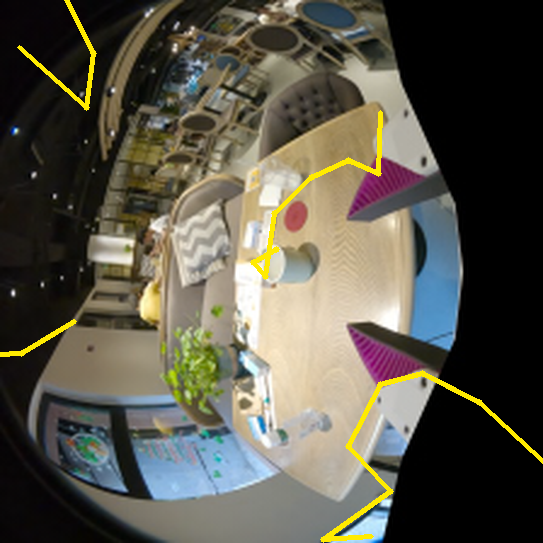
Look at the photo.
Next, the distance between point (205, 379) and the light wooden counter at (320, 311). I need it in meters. 0.43 m.
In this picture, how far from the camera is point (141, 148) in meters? 4.64 m.
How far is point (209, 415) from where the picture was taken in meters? 1.25 m.
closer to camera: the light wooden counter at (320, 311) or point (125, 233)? The light wooden counter at (320, 311).
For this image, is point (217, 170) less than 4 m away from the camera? Yes.
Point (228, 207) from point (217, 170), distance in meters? 2.25 m.
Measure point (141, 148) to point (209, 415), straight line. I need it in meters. 6.74 m.
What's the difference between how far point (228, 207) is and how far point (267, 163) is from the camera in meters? 0.86 m.
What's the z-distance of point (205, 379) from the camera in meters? 0.60 m.
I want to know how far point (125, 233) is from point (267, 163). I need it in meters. 6.07 m.
